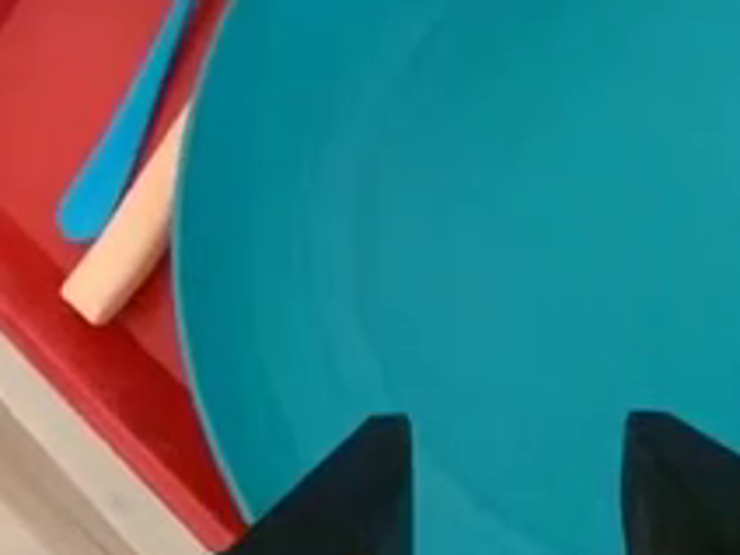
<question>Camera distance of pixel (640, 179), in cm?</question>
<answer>It's about 29.2cm away.</answer>
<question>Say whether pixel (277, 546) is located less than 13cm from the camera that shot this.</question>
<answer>yes</answer>
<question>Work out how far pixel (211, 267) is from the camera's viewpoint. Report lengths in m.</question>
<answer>Pixel (211, 267) sits about 0.313m away.</answer>
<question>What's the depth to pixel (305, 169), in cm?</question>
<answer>Close to 32.2cm.</answer>
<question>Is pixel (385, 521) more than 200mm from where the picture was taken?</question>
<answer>no</answer>
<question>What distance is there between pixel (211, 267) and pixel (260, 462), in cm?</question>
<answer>Roughly 5.5cm in a straight line.</answer>
